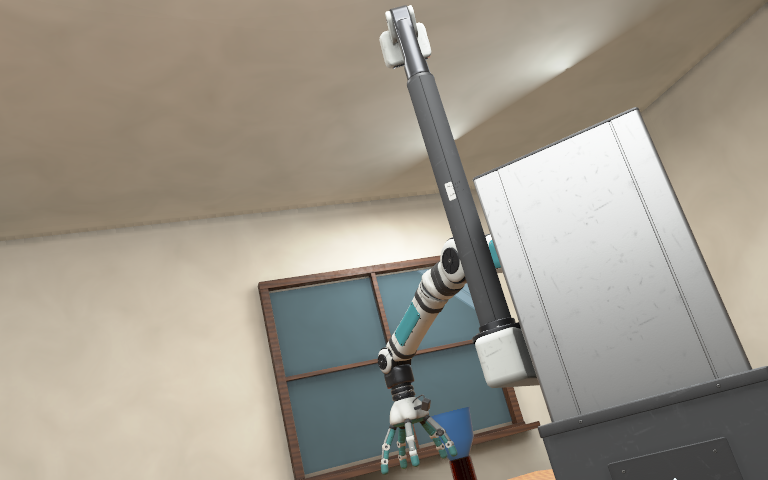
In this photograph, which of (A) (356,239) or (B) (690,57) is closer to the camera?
(B) (690,57)

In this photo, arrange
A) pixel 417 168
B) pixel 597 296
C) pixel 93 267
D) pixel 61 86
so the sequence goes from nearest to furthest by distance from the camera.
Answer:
pixel 597 296
pixel 61 86
pixel 93 267
pixel 417 168

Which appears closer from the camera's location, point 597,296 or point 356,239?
point 597,296

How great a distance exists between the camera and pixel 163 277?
12.849 feet

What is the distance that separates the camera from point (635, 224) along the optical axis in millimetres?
879

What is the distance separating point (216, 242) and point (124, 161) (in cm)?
96.8

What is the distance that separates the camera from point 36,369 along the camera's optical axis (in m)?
3.528

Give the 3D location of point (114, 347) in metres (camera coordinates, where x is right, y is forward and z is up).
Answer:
(-1.553, 3.684, -0.619)

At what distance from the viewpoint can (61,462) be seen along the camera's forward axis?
3.392m

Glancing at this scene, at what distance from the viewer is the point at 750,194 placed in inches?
140.99

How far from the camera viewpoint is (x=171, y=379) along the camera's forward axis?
12.153 ft

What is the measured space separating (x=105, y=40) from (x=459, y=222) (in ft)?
6.395

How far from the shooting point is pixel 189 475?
3539mm

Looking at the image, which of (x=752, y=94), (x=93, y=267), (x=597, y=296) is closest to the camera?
(x=597, y=296)

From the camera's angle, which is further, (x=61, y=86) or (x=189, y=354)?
(x=189, y=354)

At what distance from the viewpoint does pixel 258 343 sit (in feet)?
12.877

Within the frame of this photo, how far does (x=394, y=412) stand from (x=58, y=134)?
220.1cm

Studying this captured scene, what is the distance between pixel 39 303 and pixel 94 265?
1.182 feet

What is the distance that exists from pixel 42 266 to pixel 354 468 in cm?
217.3

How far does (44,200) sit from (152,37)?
1.440 metres

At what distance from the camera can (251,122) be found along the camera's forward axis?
10.533ft

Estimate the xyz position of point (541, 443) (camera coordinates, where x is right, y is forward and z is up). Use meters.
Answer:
(1.033, 4.194, -1.335)

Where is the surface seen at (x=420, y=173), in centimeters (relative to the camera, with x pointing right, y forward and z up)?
(24.6, 430.8, 44.8)
